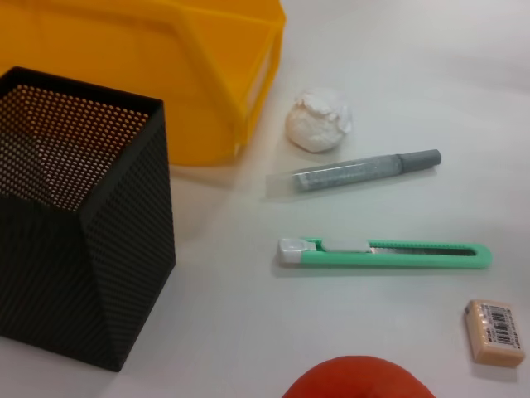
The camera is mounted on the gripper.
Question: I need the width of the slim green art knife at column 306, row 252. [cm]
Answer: About 1.6 cm.

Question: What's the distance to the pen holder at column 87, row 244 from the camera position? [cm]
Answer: About 17.2 cm.

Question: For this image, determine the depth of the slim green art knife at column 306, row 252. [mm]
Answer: About 282 mm.

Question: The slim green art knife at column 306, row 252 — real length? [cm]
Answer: About 12.6 cm.

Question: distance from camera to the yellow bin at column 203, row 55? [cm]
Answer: About 26.7 cm.

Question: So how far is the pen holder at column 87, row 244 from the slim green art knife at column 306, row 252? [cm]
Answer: About 13.9 cm.

